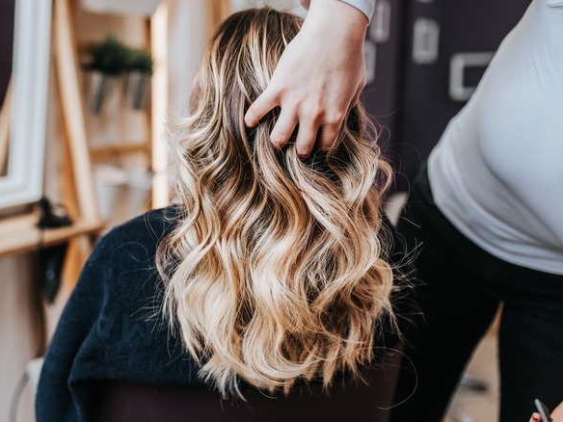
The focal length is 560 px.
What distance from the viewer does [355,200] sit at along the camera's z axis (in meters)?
0.74

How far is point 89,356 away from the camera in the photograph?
74 centimetres

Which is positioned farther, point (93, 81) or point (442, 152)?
point (93, 81)

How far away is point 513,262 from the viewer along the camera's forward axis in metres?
0.99

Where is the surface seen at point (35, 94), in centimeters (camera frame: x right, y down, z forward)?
(-64, -30, 142)

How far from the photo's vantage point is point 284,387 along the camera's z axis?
2.41 feet

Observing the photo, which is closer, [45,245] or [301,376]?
[301,376]

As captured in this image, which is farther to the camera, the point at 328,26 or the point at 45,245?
the point at 45,245

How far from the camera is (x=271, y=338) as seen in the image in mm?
734

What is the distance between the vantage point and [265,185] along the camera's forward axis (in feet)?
2.33

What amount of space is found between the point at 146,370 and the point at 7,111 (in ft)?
3.22

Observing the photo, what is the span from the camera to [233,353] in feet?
2.37

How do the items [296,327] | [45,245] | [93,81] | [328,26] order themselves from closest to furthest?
1. [328,26]
2. [296,327]
3. [45,245]
4. [93,81]

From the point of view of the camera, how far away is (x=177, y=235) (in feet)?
2.35

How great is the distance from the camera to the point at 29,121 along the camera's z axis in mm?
1418

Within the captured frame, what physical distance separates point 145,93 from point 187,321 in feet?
3.93

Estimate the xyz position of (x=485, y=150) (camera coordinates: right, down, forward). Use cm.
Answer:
(33, -10, 93)

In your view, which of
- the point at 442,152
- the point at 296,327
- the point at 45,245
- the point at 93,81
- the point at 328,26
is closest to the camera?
the point at 328,26

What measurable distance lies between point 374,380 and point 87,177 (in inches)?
40.1

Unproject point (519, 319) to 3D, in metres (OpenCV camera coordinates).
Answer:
(0.43, 0.20, 1.04)

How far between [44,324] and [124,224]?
0.97 meters

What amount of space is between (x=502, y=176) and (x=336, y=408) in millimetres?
447

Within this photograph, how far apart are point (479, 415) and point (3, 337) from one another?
180 cm
